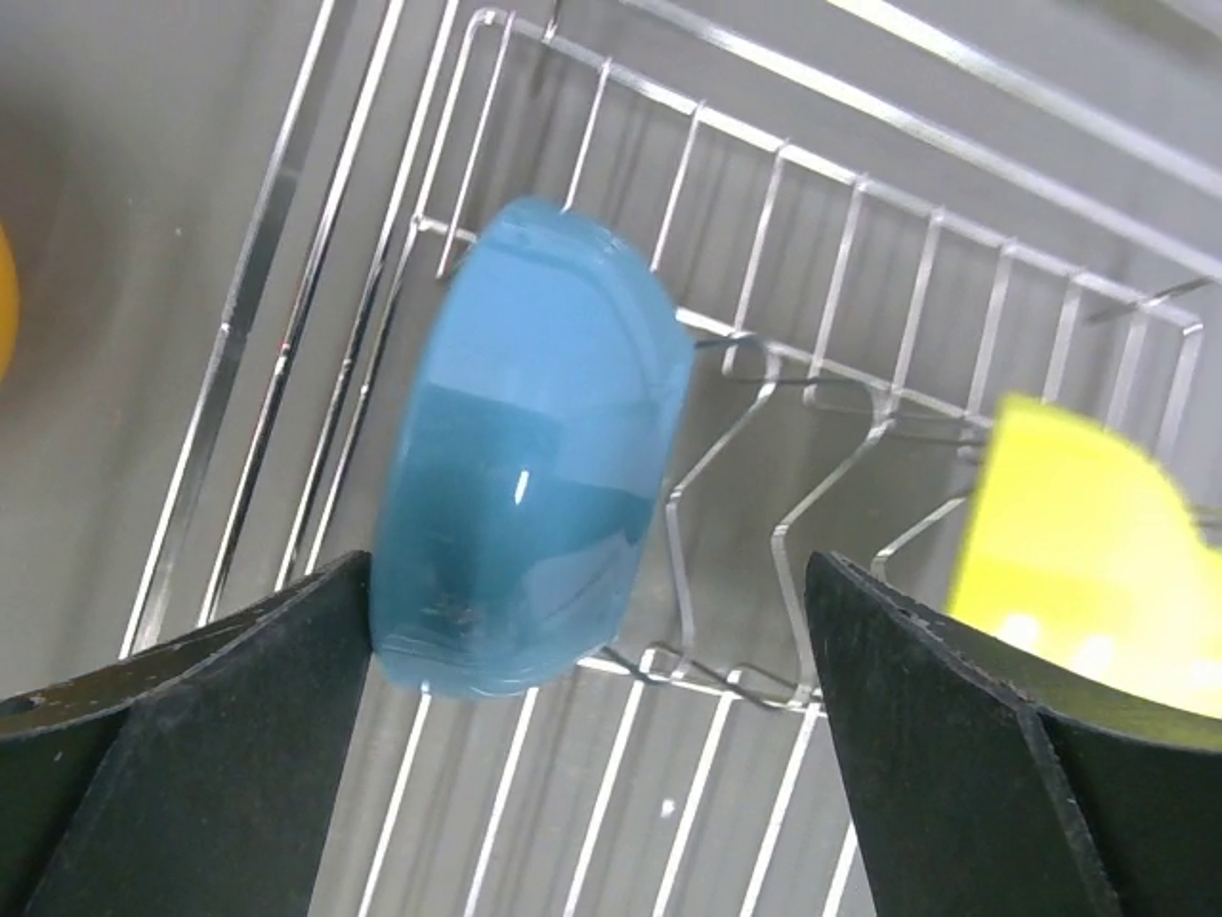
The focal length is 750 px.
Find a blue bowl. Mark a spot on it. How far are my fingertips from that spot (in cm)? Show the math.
Where the fingertips would meet: pixel (592, 566), depth ≈ 14.9 cm
Blue bowl: pixel (537, 434), depth ≈ 13.2 cm
Forward = object depth - fingertip depth = 13.2 - 14.9 = -1.7 cm
Right of the fingertips ≈ -0.9 cm
Down from the fingertips ≈ -2.5 cm
Distance = √(forward² + right² + down²) = √((-1.7)² + (-0.9)² + (-2.5)²) = 3.2 cm
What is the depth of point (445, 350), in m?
0.127
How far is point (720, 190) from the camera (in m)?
0.251
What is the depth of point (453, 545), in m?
0.130
